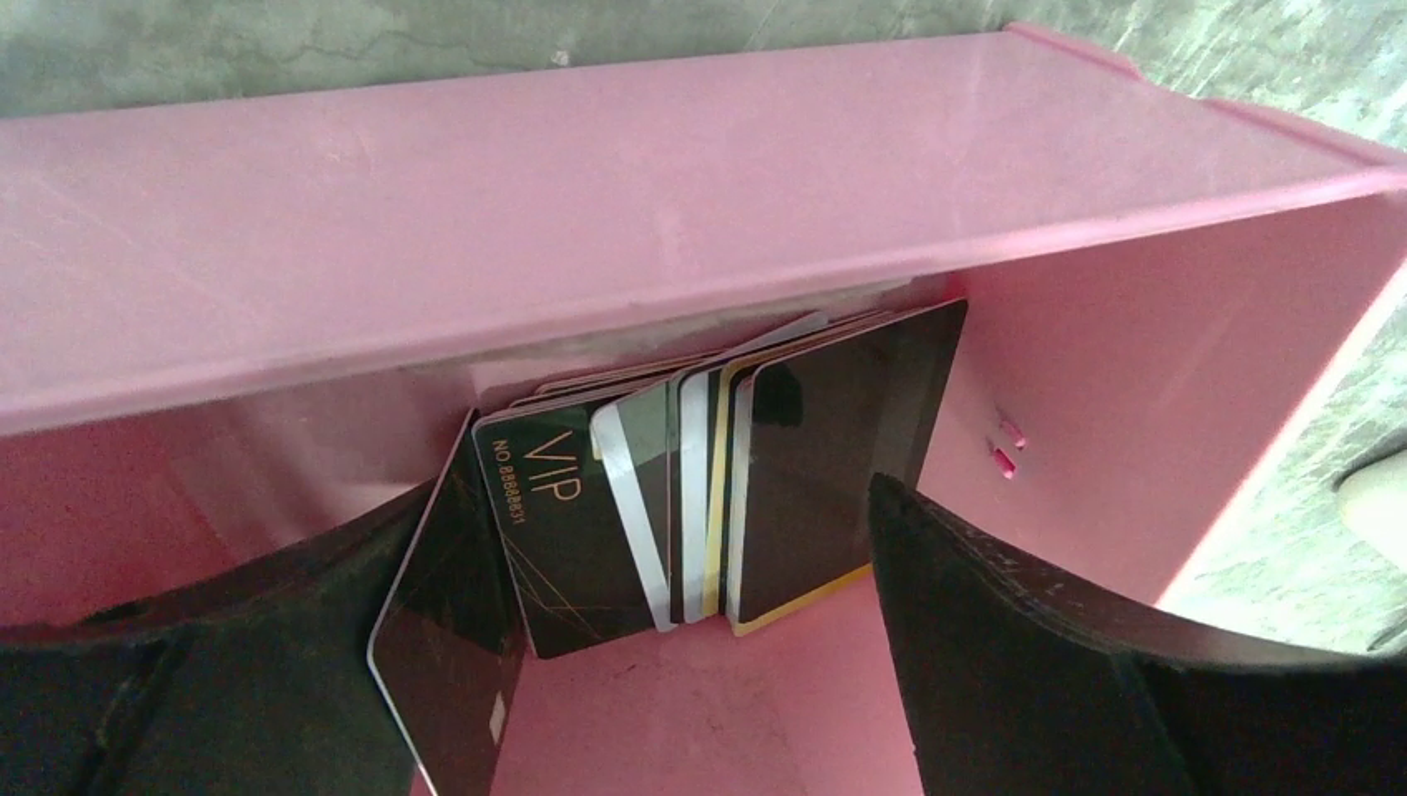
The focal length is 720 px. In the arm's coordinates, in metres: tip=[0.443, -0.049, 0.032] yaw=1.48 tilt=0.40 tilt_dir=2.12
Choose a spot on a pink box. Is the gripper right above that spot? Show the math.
Pink box: pixel (309, 266)
Spot straight below the gripper: (669, 480)
Error right in the image ≈ -0.044 m
Error up in the image ≈ 0.074 m
Image right, in the arm's axes = (cos(yaw), sin(yaw)) = (cos(1.48), sin(1.48)) = (0.091, 0.996)
Image up, in the arm's axes = (-sin(yaw), cos(yaw)) = (-0.996, 0.091)
Move = error right × image right + error up × image up = -0.044 × (0.091, 0.996) + 0.074 × (-0.996, 0.091) = (-0.078, -0.037) m
New position = tip + move = (0.443, -0.049) + (-0.078, -0.037) = (0.365, -0.086) m
Length of the move = √((-0.078)² + (-0.037)²) = 0.086 m
Lined up (within 0.02 m)? 0.086 ≥ 0.02, so no
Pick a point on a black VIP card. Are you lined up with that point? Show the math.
Black VIP card: pixel (447, 647)
Spot straight below the gripper: (669, 480)
Error right in the image ≈ -0.047 m
Error up in the image ≈ -0.008 m
Image right, in the arm's axes = (cos(yaw), sin(yaw)) = (cos(1.48), sin(1.48)) = (0.091, 0.996)
Image up, in the arm's axes = (-sin(yaw), cos(yaw)) = (-0.996, 0.091)
Move = error right × image right + error up × image up = -0.047 × (0.091, 0.996) + (-0.008) × (-0.996, 0.091) = (0.004, -0.048) m
New position = tip + move = (0.443, -0.049) + (0.004, -0.048) = (0.447, -0.097) m
Length of the move = √(0.004² + (-0.048)²) = 0.048 m
Lined up (within 0.02 m)? 0.048 ≥ 0.02, so no
